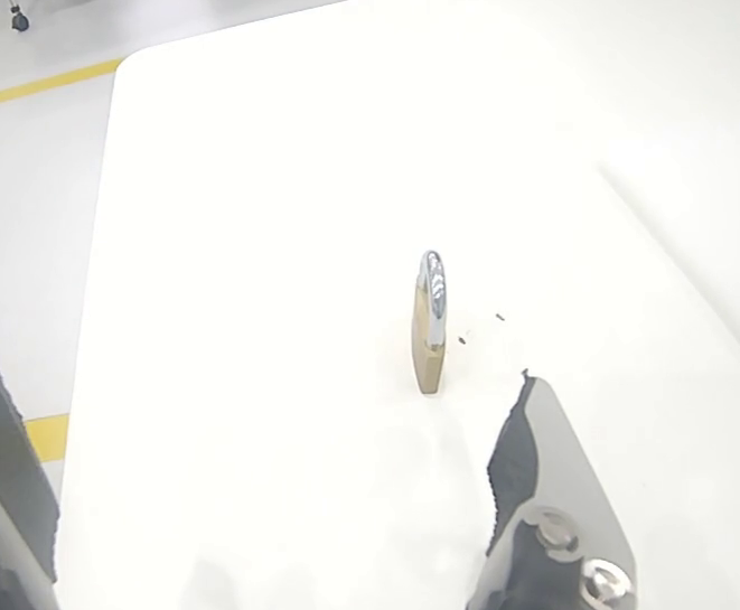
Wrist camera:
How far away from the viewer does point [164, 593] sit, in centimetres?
approx. 19.9 cm
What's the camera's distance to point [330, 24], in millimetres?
approx. 462 mm
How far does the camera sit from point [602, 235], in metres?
approx. 0.305 m
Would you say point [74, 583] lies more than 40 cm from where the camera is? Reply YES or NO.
NO
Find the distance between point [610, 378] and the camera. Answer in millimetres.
approx. 256 mm
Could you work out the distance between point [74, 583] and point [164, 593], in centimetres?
approx. 4.2 cm
